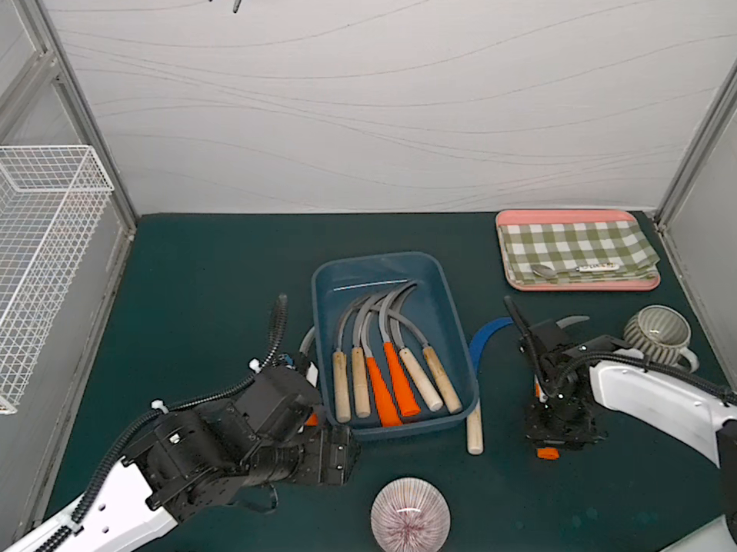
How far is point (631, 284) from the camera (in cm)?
111.7
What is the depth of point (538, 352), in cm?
74.9
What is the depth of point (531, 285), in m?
1.116
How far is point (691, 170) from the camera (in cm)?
114.7
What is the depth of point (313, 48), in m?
0.968
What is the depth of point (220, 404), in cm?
54.7
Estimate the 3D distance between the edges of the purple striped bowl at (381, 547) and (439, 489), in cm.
11.3
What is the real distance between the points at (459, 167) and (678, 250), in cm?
52.8
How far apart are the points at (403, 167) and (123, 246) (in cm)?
63.8
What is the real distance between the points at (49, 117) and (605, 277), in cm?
108.2
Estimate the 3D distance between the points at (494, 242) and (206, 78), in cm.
65.1
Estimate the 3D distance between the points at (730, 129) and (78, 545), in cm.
119.4
